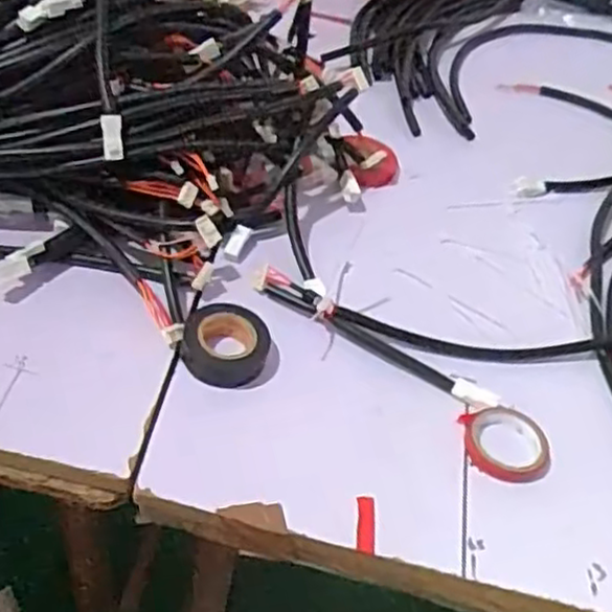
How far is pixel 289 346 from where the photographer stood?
47.1 cm

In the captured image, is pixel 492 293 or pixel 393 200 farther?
pixel 393 200

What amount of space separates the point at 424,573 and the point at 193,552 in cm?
37.5

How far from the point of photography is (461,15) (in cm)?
80.2

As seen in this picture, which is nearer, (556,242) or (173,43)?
(173,43)

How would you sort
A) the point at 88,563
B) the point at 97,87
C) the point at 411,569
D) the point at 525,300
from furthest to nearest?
the point at 88,563
the point at 525,300
the point at 97,87
the point at 411,569

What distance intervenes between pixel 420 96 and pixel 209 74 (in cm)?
27.7

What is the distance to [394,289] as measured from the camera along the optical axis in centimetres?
53.3

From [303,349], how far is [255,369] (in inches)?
1.58

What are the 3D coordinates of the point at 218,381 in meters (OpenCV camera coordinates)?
(-0.054, 0.047, 0.450)

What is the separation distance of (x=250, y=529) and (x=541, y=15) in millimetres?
691

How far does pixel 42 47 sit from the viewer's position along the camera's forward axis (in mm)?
470

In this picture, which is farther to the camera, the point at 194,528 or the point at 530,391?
the point at 530,391

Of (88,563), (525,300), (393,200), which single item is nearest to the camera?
(525,300)

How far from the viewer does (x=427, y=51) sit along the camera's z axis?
0.745m

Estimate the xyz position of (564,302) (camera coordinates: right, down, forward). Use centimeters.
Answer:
(18.2, -0.1, 55.0)

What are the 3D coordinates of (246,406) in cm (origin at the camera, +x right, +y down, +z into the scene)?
(-3.7, 6.2, 44.7)

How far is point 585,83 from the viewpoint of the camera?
2.560ft

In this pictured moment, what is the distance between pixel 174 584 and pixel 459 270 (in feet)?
1.366

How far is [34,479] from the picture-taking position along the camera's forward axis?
400 mm

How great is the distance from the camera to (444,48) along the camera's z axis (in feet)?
2.504

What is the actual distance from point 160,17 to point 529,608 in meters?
0.431

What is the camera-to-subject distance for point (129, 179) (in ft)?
1.590
